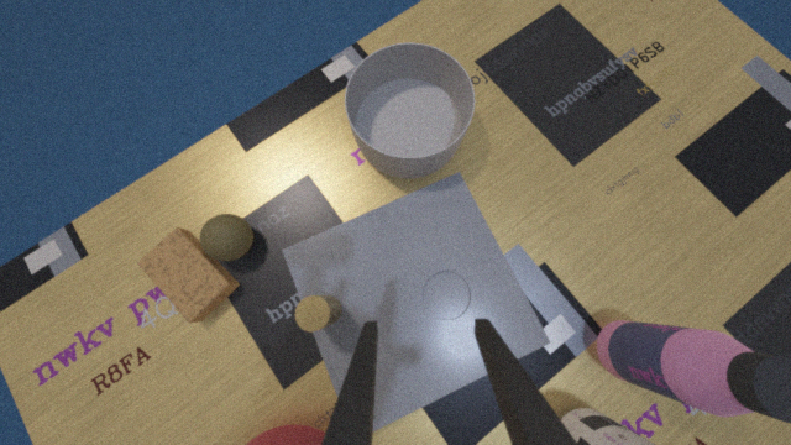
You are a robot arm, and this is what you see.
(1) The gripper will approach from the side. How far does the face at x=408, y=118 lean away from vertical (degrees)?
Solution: 90
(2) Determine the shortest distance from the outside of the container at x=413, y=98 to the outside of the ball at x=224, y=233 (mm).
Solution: 117
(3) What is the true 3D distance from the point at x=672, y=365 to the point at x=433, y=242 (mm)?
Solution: 172
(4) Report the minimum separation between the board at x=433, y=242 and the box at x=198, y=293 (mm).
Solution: 47
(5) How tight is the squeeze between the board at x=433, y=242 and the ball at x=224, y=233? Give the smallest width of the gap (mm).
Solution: 26
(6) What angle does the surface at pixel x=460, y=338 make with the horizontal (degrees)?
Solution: 0
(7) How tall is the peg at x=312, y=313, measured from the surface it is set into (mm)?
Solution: 48
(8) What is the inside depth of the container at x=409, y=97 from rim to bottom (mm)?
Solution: 43
